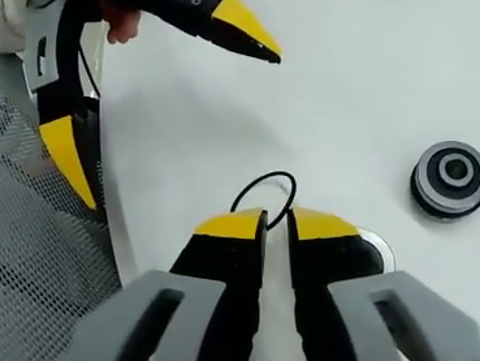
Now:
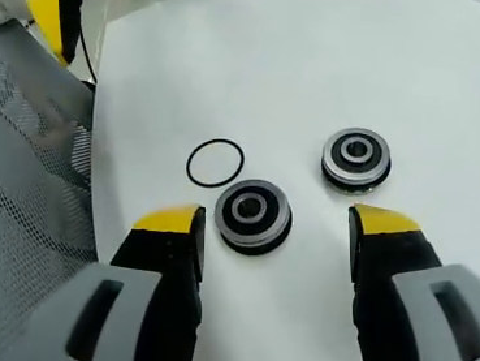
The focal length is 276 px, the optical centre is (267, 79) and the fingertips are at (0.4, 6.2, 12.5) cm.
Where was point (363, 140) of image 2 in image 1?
[462, 157]
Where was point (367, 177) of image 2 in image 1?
[466, 205]
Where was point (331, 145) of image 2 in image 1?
[425, 164]
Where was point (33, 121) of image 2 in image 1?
[36, 148]
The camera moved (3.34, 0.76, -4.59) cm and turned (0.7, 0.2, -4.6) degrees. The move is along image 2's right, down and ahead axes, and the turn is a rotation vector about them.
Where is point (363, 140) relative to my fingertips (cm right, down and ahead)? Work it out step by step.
In image 1: (462, 157)
Lens distortion: too large to triangulate
Depth ≈ 15.9 cm
Right of the camera ≈ 5.8 cm
Down from the camera ≈ 3.7 cm
From the fingertips = (right, down, depth) - fingertips = (5.8, 3.7, 15.9) - (0.4, 6.2, 12.5) = (5.4, -2.5, 3.4) cm
Between the fingers? no
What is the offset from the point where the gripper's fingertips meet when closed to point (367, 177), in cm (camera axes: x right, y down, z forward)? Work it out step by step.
In image 1: (466, 205)
Lens distortion: too large to triangulate
Depth ≈ 14.1 cm
Right of the camera ≈ 5.6 cm
Down from the camera ≈ 5.5 cm
From the fingertips = (right, down, depth) - fingertips = (5.6, 5.5, 14.1) - (0.4, 6.2, 12.5) = (5.2, -0.7, 1.6) cm
Between the fingers? no
